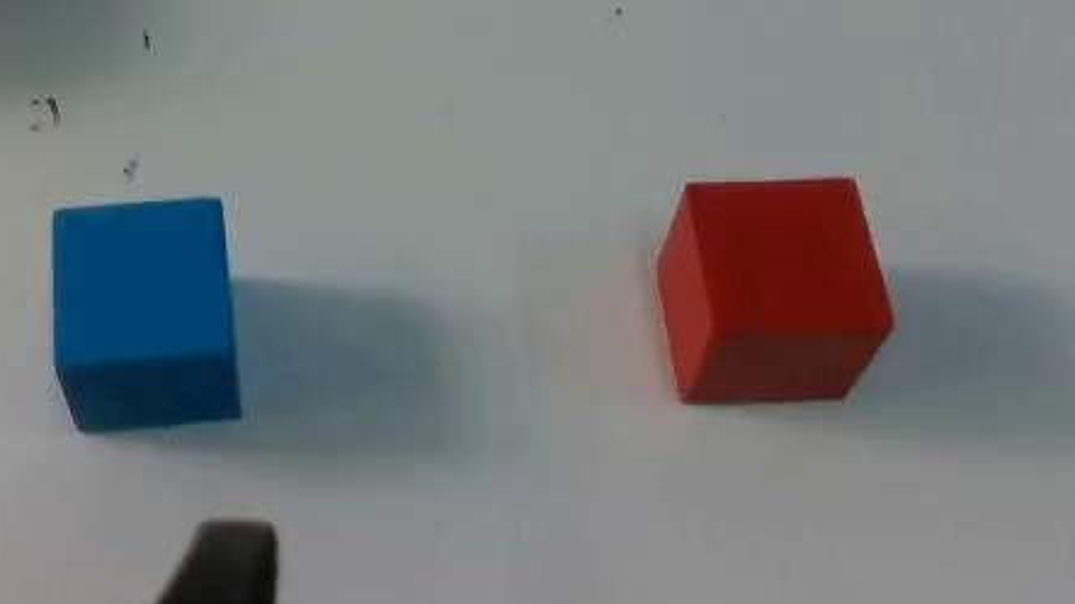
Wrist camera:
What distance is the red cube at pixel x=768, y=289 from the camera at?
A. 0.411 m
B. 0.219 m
A
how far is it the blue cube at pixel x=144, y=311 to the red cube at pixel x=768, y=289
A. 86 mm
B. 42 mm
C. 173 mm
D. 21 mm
C
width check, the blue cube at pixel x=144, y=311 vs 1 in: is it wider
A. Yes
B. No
A
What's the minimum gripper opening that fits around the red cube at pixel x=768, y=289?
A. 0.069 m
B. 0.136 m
A
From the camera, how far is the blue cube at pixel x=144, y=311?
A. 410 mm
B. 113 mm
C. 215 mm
A
